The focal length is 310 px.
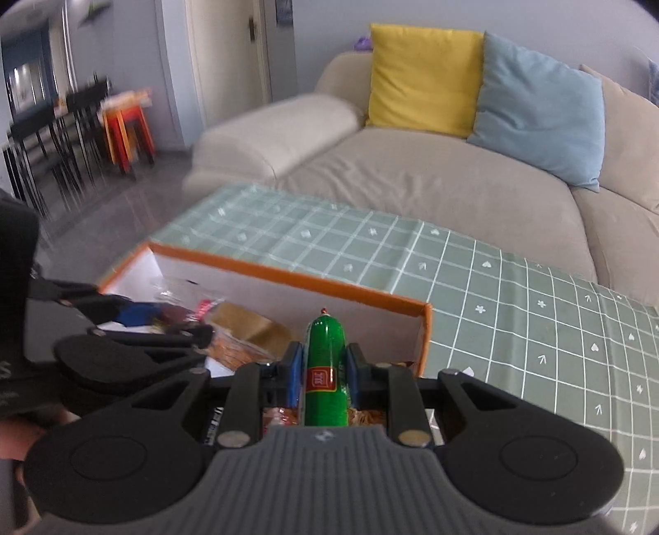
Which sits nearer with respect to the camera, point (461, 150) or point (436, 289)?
point (436, 289)

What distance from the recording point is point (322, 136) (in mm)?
841

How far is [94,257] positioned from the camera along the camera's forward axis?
123.5 cm

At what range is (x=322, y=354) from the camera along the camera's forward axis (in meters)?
0.13

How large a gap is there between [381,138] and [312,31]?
84.2cm

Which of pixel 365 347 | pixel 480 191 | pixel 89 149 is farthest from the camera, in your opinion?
pixel 89 149

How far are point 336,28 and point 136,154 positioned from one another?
1.83 metres

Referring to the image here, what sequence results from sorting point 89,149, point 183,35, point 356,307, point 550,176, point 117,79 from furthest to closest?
1. point 89,149
2. point 117,79
3. point 183,35
4. point 550,176
5. point 356,307

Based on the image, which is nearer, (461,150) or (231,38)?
(461,150)

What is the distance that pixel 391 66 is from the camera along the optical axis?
828 mm

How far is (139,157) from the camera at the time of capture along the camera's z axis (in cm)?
203.0

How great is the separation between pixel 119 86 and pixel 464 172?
8.611 feet

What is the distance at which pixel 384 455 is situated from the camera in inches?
2.00

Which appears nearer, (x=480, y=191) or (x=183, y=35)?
(x=480, y=191)

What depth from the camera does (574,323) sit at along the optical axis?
12.82 inches

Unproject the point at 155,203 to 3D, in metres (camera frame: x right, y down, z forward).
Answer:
(-0.987, -0.428, 1.550)

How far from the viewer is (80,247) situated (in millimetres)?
1312

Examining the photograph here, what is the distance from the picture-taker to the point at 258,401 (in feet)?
0.24

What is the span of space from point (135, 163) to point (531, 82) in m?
2.58

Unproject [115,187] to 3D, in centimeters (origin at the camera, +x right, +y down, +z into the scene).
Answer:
(-156.8, -67.2, 183.6)

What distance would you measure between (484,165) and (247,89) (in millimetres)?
2344

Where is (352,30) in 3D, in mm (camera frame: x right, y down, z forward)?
(116, -1078, 1020)

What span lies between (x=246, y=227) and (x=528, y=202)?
1.902ft
